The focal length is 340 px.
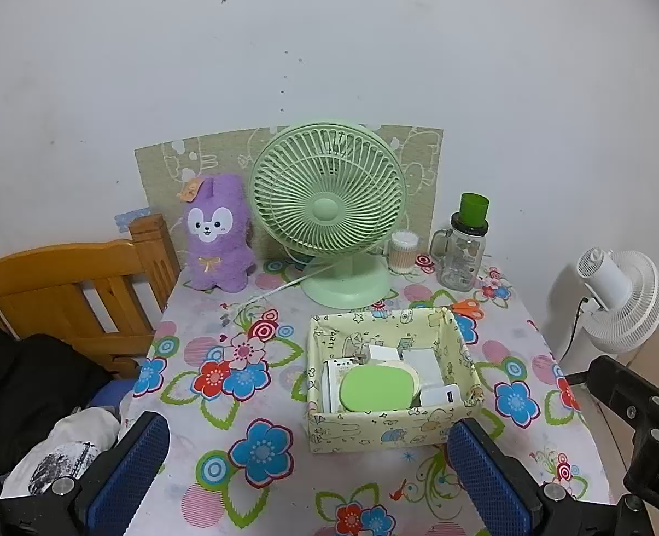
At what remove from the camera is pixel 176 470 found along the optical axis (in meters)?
0.345

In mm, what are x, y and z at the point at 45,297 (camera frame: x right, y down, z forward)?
(-774, 47, 678)

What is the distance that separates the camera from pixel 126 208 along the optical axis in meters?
0.633

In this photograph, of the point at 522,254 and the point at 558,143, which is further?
the point at 522,254

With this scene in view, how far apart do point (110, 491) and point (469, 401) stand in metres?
0.354

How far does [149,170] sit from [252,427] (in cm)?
53.1

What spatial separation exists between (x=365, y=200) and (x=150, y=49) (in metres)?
0.487

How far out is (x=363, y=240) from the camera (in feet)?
1.606

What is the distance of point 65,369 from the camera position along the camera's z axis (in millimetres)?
695

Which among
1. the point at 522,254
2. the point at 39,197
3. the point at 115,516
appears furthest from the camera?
the point at 522,254

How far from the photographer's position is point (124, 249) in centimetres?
63.6

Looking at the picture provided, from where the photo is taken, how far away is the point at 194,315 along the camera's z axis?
594 millimetres

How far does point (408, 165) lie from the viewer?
65.0cm

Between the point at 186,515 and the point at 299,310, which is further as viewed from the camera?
the point at 299,310

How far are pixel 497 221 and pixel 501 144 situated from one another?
190 mm

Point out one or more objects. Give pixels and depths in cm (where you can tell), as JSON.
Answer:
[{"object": "white floor fan", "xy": [620, 300]}, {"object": "cotton swab jar", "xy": [401, 251], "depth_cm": 66.6}, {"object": "green oval case", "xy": [376, 388], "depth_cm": 40.4}, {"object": "pale yellow fabric box", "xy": [380, 435], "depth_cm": 34.7}, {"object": "purple plush rabbit", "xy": [215, 235], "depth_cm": 59.7}, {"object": "green desk fan", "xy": [327, 209], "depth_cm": 44.6}]

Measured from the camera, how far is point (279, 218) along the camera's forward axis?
0.476 m

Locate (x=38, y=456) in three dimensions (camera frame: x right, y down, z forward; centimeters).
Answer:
(-60.7, 36.5, 41.3)
